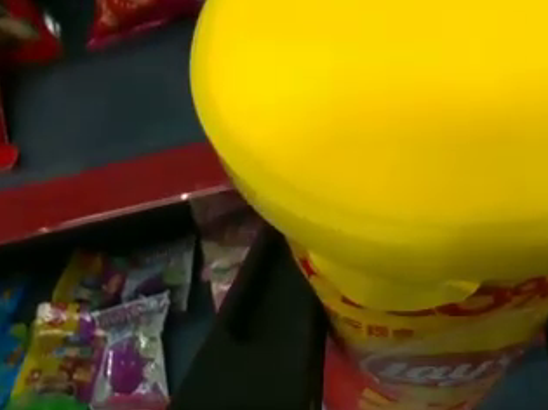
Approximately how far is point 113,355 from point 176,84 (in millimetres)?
461

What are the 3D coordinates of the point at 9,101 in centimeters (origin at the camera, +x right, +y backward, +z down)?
(-22.5, -54.0, -9.1)

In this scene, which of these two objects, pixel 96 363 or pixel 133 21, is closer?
pixel 133 21

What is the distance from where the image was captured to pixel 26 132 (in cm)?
49.9

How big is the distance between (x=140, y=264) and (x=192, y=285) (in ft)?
0.35

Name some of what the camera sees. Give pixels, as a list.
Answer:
- yellow lid (449, 79)

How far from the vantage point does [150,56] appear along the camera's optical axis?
20.64 inches

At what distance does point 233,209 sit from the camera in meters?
0.92

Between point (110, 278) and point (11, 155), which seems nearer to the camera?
point (11, 155)

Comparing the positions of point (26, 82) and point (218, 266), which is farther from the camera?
point (218, 266)

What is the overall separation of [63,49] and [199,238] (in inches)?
16.18

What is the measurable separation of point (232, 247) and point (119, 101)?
410 mm

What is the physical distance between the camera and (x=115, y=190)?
44.4cm

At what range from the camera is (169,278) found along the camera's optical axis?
2.912 feet

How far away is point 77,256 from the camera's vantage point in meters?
0.97

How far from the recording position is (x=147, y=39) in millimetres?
548

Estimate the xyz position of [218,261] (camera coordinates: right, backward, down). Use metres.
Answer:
(-0.075, -0.845, 0.080)

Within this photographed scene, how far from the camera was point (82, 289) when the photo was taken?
925 millimetres
